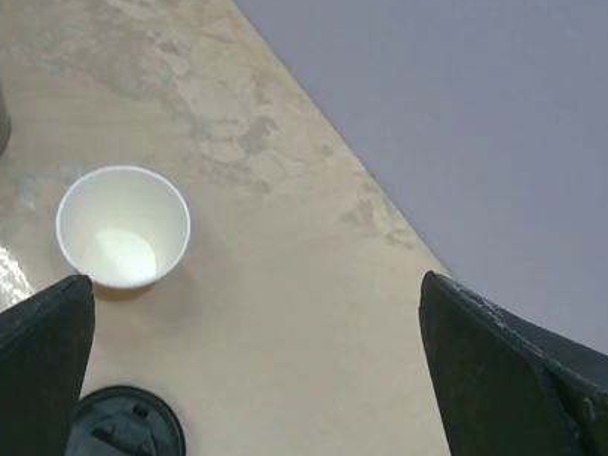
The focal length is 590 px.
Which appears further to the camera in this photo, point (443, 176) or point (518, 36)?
point (443, 176)

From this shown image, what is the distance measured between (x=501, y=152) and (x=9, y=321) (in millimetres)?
415

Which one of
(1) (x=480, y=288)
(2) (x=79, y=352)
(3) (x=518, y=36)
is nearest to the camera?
(2) (x=79, y=352)

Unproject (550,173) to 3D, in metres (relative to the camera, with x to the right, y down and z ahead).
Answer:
(0.177, -0.040, 0.433)

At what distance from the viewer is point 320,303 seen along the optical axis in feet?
1.67

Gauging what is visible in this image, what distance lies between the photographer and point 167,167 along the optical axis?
51.1cm

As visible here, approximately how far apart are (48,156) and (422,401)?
38.0 cm

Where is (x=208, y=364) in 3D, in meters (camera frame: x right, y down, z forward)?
(-0.075, 0.108, 0.459)

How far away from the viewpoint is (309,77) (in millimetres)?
579

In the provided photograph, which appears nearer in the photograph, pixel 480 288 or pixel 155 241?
pixel 155 241

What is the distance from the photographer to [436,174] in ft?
1.70

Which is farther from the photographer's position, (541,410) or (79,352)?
(79,352)

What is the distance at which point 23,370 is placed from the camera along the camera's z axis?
101 millimetres

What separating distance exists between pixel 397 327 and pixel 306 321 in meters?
0.09

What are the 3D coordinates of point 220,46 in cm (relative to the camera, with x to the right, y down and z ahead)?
(-8.4, -18.3, 58.1)

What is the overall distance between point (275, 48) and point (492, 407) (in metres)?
0.54

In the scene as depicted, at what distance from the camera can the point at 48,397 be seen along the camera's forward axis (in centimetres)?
11.3

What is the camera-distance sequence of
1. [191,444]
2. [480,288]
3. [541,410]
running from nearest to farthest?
1. [541,410]
2. [191,444]
3. [480,288]

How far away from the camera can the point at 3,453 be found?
0.09 meters

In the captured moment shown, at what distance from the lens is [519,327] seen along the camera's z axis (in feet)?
0.35

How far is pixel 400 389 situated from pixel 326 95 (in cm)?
28.2

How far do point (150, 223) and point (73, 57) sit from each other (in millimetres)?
198

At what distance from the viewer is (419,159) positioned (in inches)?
20.63
